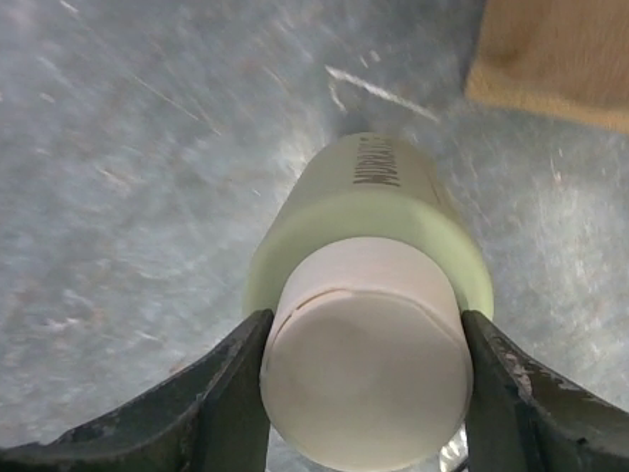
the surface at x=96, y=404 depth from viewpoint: 39.8 cm
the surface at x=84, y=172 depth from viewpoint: 35.6 cm
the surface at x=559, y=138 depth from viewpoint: 31.3 cm
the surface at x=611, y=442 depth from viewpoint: 6.1 cm
